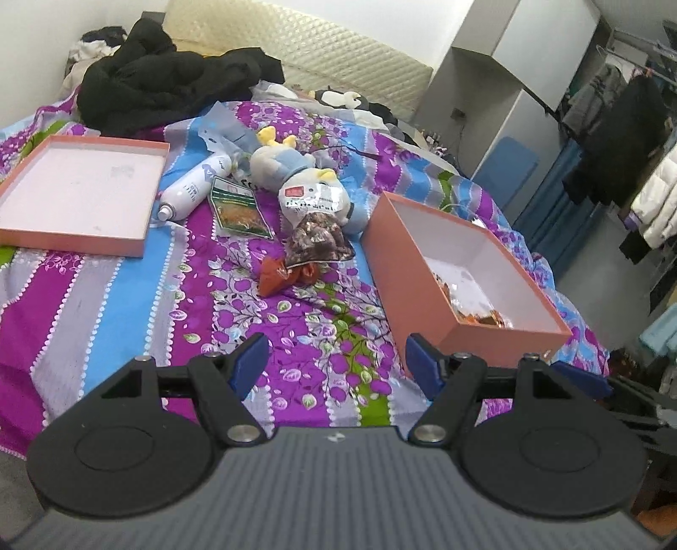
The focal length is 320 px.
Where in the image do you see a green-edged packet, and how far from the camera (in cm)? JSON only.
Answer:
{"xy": [238, 209], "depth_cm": 54.2}

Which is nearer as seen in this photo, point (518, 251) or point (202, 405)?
point (202, 405)

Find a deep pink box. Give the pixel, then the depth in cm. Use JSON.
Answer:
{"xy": [405, 262], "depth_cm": 46.6}

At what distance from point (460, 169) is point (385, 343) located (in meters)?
2.083

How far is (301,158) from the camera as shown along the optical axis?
59.7 cm

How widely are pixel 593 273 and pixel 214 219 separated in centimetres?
256.1

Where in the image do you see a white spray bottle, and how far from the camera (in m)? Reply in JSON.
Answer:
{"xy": [195, 183], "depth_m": 0.479}

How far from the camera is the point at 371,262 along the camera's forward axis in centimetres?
57.7

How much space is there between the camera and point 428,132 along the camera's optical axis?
219.7cm

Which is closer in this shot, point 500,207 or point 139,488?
point 139,488

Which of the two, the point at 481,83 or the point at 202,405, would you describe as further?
the point at 481,83

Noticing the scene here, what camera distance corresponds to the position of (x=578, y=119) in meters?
1.207

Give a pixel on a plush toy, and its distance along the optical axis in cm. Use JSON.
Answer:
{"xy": [308, 186], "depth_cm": 54.6}

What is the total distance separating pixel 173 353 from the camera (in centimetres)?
29.0

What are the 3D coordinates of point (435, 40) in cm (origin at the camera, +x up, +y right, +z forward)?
(161.9, 70.0, 177.4)

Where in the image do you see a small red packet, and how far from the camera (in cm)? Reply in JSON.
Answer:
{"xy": [275, 275], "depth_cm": 42.4}

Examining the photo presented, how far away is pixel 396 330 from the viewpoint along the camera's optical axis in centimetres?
45.0

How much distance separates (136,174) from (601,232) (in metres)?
2.741

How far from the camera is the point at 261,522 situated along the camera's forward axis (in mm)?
36

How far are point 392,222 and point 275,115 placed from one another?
1.477ft

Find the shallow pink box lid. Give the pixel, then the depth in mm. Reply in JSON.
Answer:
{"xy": [80, 190], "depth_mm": 405}

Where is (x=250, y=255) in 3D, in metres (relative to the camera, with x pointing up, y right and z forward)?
(0.016, -0.134, 0.474)

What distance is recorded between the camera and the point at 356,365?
380 millimetres
